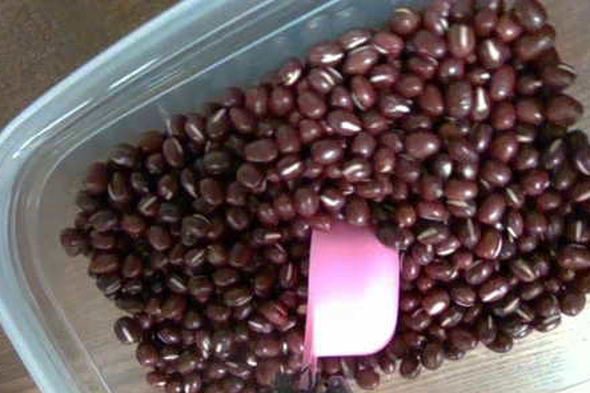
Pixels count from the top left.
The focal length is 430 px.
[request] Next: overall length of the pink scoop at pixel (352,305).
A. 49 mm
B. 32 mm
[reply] B
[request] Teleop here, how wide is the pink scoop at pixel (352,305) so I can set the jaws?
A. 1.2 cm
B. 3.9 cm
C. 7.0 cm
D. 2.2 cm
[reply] D
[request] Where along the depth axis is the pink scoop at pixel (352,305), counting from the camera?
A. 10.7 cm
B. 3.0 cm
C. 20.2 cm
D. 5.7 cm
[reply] A
